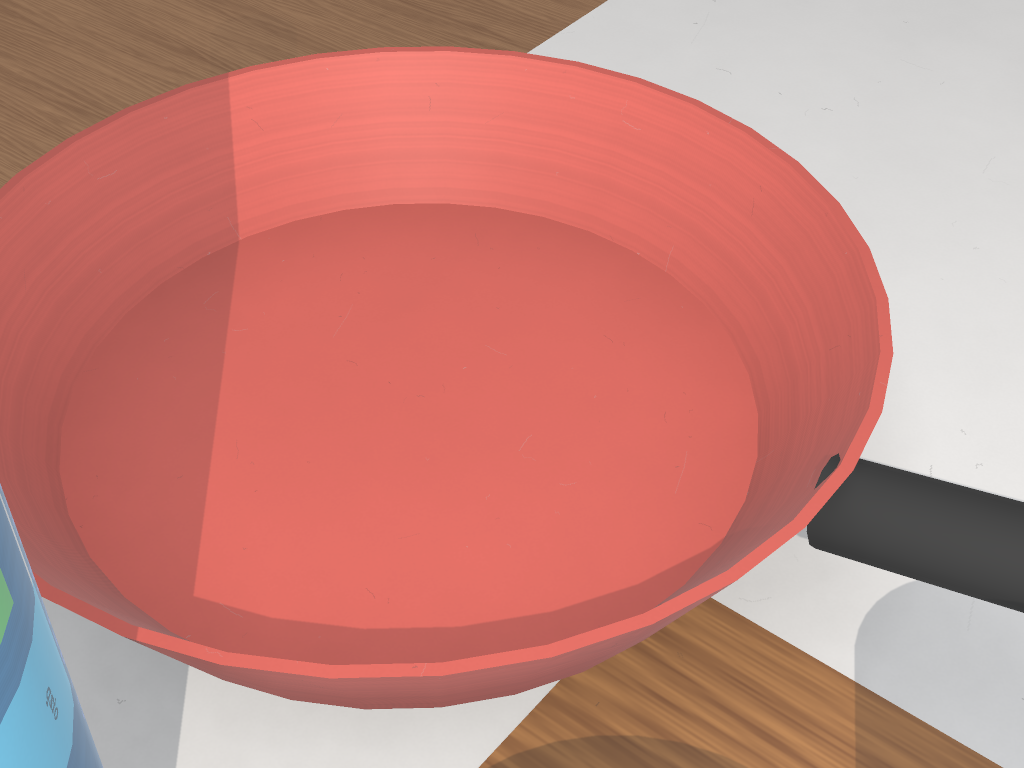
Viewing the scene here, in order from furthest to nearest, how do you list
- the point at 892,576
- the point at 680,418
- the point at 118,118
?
the point at 118,118, the point at 680,418, the point at 892,576

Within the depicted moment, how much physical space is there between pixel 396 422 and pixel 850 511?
0.13 m

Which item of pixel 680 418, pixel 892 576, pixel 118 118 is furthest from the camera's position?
pixel 118 118

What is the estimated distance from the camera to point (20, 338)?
36.2 cm

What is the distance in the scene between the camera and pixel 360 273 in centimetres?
41.2

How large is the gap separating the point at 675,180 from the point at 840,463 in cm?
14.0

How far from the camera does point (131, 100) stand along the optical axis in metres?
1.77

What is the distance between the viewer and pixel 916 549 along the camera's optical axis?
0.28 meters

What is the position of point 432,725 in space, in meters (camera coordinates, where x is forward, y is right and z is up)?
(0.300, -0.017, -0.075)

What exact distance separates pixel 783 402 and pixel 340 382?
0.12 metres

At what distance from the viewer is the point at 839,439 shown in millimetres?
311

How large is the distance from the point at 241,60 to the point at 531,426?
1.60 meters

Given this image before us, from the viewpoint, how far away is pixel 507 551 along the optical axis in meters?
0.33

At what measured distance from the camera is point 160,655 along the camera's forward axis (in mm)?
314

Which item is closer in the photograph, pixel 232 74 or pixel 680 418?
pixel 680 418

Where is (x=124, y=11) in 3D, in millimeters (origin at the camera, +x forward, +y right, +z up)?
(1956, -554, 532)

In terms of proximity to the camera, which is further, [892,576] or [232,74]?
[232,74]

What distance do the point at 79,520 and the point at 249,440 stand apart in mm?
47

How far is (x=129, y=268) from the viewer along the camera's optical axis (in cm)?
40.0

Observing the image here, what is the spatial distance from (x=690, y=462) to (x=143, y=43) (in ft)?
5.59

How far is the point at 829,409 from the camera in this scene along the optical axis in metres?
0.33

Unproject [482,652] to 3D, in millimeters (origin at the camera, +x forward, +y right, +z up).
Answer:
(309, -7, -61)
